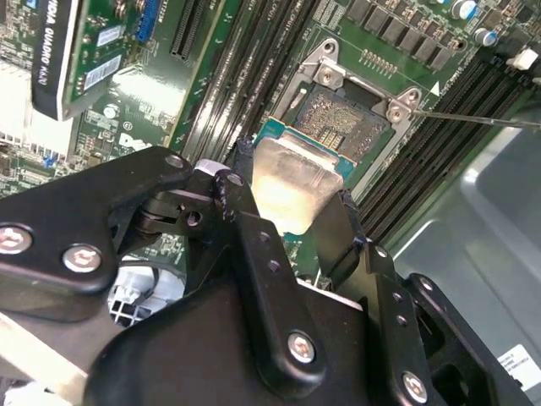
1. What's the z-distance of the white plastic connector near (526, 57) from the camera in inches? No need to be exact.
6 inches
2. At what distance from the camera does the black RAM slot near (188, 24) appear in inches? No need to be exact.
6 inches
